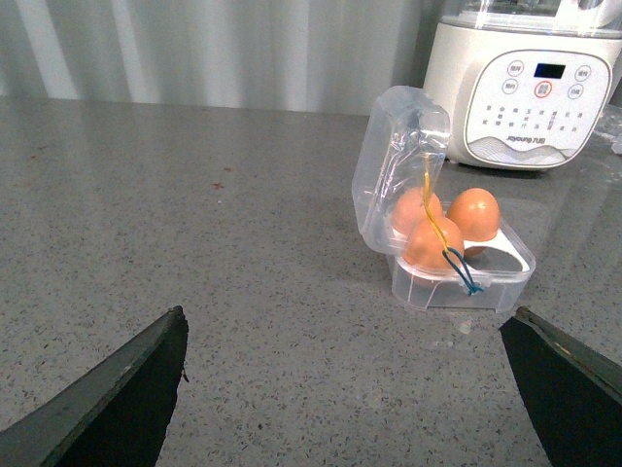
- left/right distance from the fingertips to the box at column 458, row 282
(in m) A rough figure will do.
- 0.09 m to the right
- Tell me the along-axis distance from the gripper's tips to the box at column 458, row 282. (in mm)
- approximately 133 mm
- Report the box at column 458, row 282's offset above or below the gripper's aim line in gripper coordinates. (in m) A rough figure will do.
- 0.09 m down
